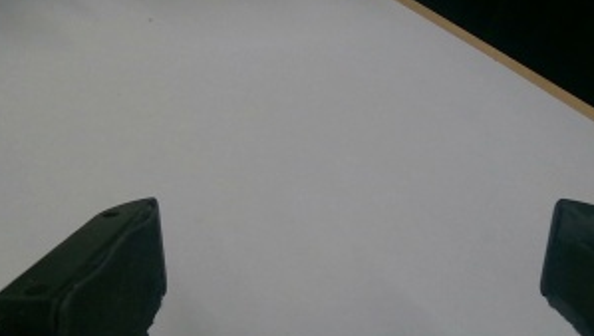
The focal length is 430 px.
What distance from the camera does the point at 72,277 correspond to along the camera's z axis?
62mm

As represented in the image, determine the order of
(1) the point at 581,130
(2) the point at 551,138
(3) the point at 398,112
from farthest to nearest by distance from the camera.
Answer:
1. (1) the point at 581,130
2. (2) the point at 551,138
3. (3) the point at 398,112

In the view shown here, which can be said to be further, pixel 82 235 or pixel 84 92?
pixel 84 92

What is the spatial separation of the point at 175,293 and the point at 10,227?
0.214 ft

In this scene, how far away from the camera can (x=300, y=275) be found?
0.17m

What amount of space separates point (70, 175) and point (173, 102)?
0.247ft

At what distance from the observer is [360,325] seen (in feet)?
0.53

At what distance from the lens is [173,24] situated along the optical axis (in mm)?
314

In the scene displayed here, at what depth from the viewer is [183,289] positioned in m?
0.16

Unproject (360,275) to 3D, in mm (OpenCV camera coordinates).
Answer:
(27, 46, 181)

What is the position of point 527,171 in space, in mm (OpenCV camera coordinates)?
(152, 3, 278)

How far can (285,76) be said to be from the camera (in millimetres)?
297

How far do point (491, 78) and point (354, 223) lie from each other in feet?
0.85

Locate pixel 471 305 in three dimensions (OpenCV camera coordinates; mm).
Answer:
(76, 60, 182)

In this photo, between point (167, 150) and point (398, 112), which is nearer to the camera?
point (167, 150)

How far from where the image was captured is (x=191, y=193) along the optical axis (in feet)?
0.64

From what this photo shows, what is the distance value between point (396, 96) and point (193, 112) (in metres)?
0.15

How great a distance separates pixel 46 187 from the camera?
17.8 cm

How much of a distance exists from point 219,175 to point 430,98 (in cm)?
18.9

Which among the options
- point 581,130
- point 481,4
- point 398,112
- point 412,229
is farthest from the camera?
point 481,4

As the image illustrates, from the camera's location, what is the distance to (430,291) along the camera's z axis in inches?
7.20

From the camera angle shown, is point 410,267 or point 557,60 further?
point 557,60

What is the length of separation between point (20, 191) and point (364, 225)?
0.477 ft
